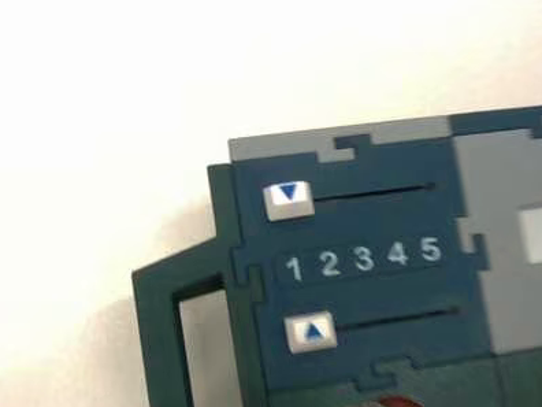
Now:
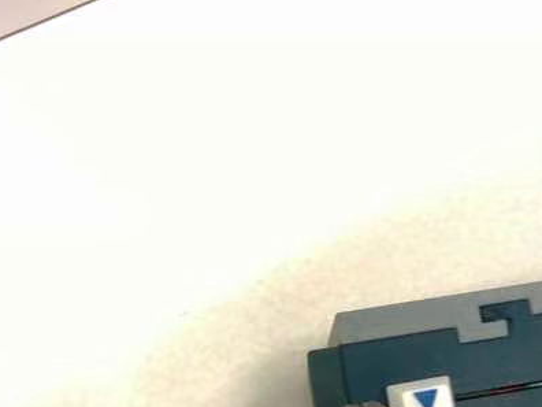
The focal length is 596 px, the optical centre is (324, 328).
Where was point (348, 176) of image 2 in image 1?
[253, 67]
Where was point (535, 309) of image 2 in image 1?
[375, 141]
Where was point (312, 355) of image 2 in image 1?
[211, 168]
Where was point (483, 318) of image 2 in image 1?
[337, 146]
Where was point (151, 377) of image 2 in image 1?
[88, 223]
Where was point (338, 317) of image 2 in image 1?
[231, 142]
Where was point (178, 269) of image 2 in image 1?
[111, 137]
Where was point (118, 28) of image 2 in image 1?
out of view
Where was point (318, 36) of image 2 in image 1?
out of view
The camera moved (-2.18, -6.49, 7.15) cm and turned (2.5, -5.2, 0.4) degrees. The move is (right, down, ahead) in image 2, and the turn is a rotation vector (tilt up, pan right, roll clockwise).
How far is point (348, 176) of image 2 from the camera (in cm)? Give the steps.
Match in image 1: (253, 67)
Lens distortion: small
Corrected for the turn = (253, 67) rotated by (-2.5, 5.2, -0.4) degrees = (307, 99)
Disparity in y = 99 − 176 = -77 px
Pixels from centre = 99 − 328 = -229 px
Depth = (focal length × move down − pixels from centre × move ahead) ÷ disparity = (596 × (-6.49) − (-229) × 7.15) ÷ (-77) = (-3868.04 − (-1637.35)) ÷ (-77) = -2230.69 ÷ (-77) = 29.0 cm
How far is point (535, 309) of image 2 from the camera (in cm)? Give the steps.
Match in image 1: (375, 141)
Lens distortion: small
Corrected for the turn = (375, 141) rotated by (-2.5, 5.2, -0.4) degrees = (428, 167)
Disparity in y = 167 − 309 = -142 px
Pixels from centre = 167 − 328 = -161 px
Depth = (focal length × move down − pixels from centre × move ahead) ÷ disparity = (596 × (-6.49) − (-161) × 7.15) ÷ (-142) = (-3868.04 − (-1151.15)) ÷ (-142) = -2716.89 ÷ (-142) = 19.1 cm
